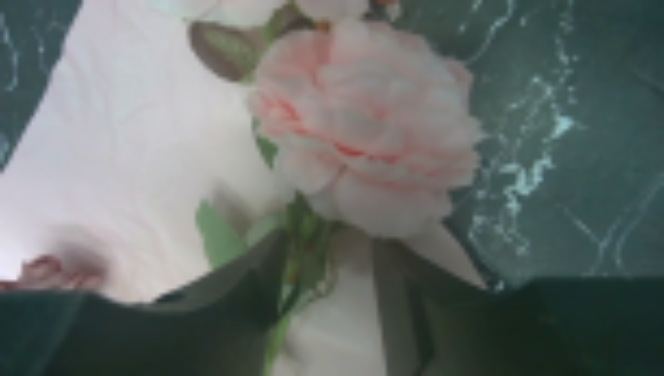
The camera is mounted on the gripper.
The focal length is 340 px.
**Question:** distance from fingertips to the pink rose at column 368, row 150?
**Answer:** 2.5 inches

